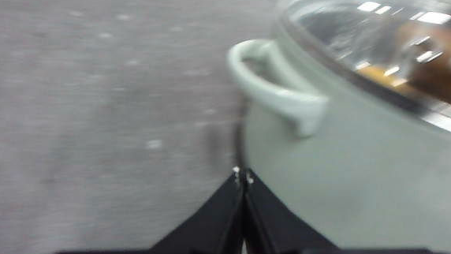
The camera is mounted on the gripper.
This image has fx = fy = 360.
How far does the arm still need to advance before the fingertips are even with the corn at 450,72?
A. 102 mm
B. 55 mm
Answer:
B
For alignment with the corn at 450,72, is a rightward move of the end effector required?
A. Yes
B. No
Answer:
A
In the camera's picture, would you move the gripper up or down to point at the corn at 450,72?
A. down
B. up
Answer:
B
